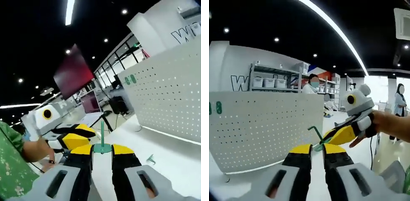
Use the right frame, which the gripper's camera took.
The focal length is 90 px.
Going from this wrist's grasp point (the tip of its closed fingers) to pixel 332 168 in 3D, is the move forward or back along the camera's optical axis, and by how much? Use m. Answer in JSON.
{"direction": "back", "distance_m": 0.072}

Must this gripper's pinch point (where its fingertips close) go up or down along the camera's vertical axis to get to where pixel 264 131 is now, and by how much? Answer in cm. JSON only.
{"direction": "down", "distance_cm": 7.6}

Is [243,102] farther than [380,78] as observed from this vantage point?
No

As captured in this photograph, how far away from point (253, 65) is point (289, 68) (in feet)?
5.366

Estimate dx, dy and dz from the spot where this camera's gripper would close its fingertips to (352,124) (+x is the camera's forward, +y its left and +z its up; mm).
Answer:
(20, -71, 10)

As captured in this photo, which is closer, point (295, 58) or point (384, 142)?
point (384, 142)

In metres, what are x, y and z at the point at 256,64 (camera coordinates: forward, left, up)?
(1.722, 1.270, 0.864)

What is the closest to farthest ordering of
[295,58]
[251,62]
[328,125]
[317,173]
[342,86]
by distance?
[317,173]
[328,125]
[251,62]
[295,58]
[342,86]

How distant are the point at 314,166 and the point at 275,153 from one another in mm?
212

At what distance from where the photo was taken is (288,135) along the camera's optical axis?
1.377 ft

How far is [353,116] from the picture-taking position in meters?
0.217

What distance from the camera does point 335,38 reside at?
7.425ft

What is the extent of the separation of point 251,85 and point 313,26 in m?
2.224

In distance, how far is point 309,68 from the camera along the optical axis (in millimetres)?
3914

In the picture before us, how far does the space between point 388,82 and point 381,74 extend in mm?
687

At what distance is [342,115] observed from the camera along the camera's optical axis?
1597 millimetres

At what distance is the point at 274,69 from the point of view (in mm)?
2210

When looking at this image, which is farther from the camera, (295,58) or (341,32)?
(295,58)

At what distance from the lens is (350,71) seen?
495.5 cm

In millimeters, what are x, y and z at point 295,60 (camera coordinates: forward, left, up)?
(3277, 583, 1622)

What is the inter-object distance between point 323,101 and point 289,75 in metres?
2.708

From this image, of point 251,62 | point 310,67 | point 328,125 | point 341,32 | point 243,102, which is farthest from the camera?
point 310,67

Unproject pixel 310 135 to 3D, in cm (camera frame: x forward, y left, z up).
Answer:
(54.1, -0.7, -22.2)

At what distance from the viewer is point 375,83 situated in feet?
14.219

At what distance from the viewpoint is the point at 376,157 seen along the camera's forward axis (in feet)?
3.645

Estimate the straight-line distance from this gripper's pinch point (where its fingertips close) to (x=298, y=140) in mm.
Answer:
393

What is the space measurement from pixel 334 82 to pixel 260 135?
452.0cm
